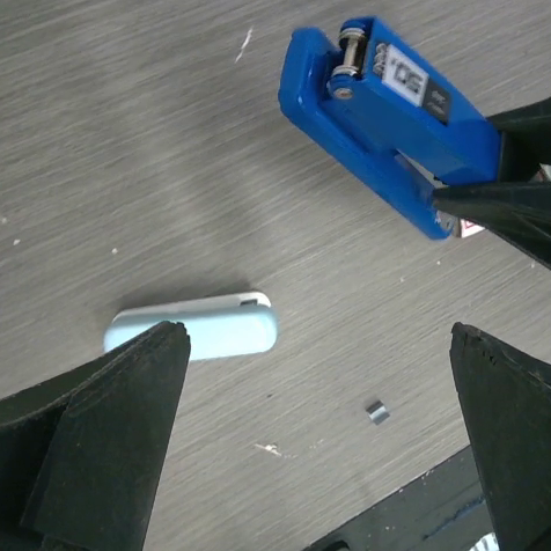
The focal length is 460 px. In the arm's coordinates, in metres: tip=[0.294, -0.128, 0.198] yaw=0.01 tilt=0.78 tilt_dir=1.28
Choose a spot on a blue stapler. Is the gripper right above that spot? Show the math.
Blue stapler: at (368, 100)
Spot straight below the gripper: (246, 265)
Offset right in the picture ~ 0.016 m
Offset up in the picture ~ 0.074 m
Picture right, in the arm's axes = (cos(yaw), sin(yaw)) = (cos(0.01), sin(0.01)) = (1.000, 0.010)
Picture up, in the arm's axes = (-sin(yaw), cos(yaw)) = (-0.010, 1.000)
Move = offset right * picture right + offset up * picture up = 0.016 * (1.000, 0.010) + 0.074 * (-0.010, 1.000) = (0.015, 0.074) m
New position = tip + move = (0.294, -0.128) + (0.015, 0.074) = (0.309, -0.054) m
Distance to move = sqrt(0.015**2 + 0.074**2) = 0.076 m
Lined up (within 0.02 m)? 0.076 >= 0.02, so no
